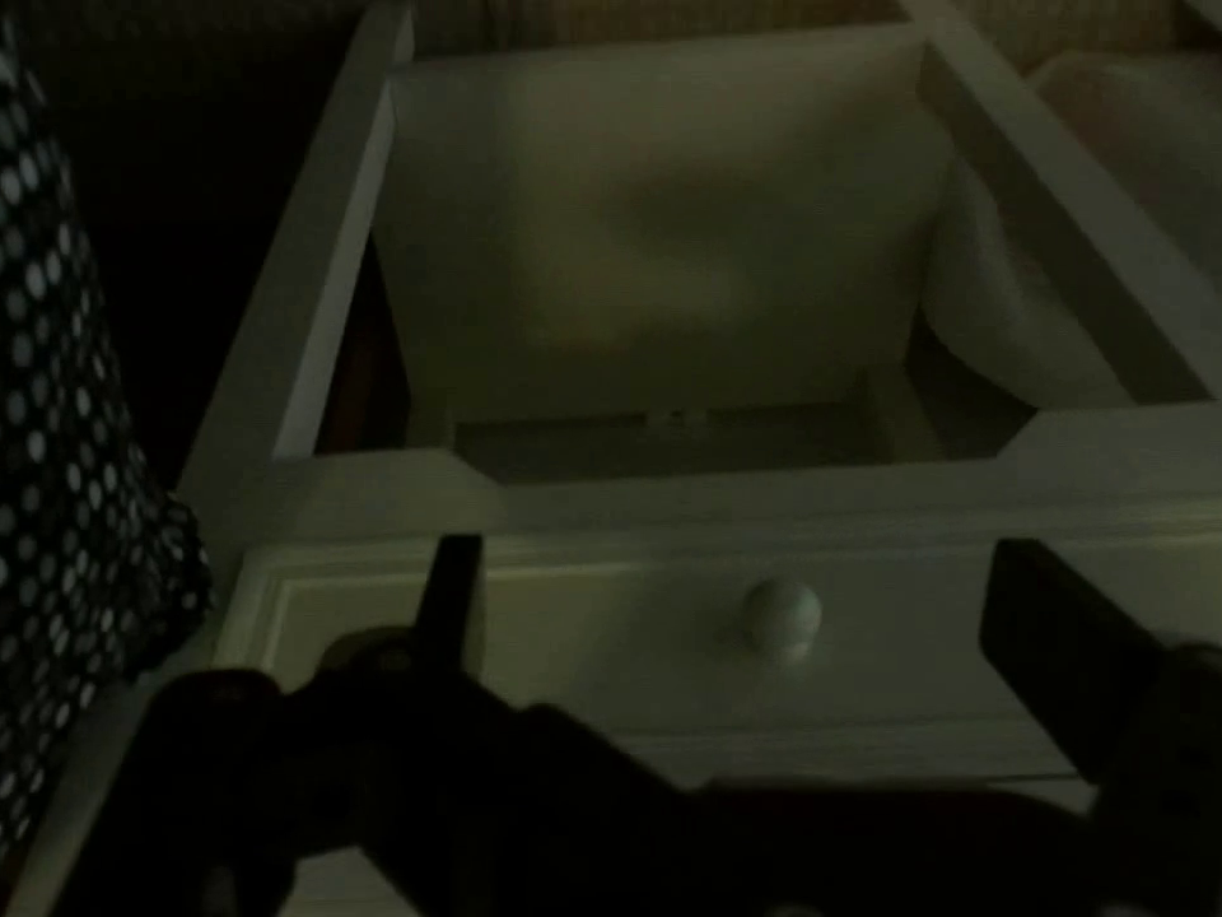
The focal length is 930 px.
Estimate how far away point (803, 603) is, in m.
0.226
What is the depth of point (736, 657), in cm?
23.6
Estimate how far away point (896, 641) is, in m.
0.234
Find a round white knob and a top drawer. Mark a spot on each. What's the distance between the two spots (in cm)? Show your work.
Round white knob: at (782, 620), depth ≈ 22.6 cm
Top drawer: at (612, 668), depth ≈ 23.8 cm
Offset across the image ≈ 4.3 cm
Depth offset = 23.8 - 22.6 = 1.2 cm
Total distance = sqrt(offset across the image^2 + depth offset^2) = sqrt(4.3^2 + 1.2^2) = 4.5 cm
